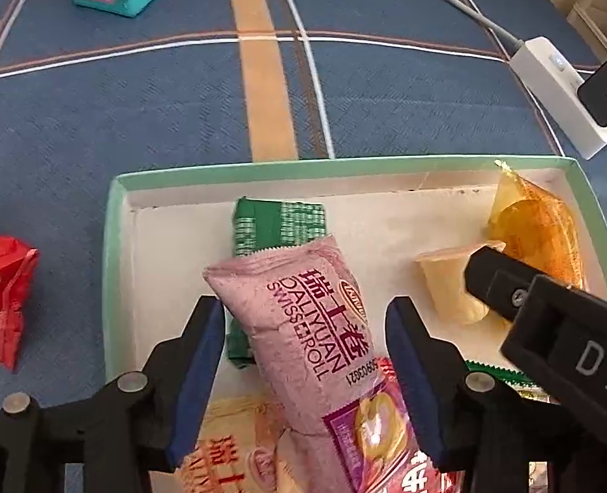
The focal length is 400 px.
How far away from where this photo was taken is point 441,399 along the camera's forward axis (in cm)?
7.7

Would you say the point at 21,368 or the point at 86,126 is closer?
the point at 21,368

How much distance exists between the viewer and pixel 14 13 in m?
0.225

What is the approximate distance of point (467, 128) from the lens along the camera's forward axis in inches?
9.99

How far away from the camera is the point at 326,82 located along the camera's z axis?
0.789 ft

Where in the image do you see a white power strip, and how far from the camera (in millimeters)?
(564, 89), 264 millimeters

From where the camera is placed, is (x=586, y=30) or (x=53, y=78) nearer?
(x=53, y=78)

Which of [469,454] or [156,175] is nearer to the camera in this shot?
[469,454]

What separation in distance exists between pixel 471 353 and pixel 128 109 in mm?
237

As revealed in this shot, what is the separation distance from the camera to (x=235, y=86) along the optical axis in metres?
0.227

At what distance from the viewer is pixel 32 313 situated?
6.45 inches

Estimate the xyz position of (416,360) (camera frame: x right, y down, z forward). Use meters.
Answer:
(0.027, 0.028, 0.091)

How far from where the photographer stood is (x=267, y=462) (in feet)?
0.418

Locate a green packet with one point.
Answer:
[278,226]

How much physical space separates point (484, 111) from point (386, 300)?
169 mm

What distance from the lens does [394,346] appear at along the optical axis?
0.109m

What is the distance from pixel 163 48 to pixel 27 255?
0.165 m

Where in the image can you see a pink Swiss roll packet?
(304, 330)

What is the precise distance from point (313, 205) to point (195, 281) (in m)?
0.066

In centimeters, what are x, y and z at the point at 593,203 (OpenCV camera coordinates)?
(19.9, -2.4, 22.2)
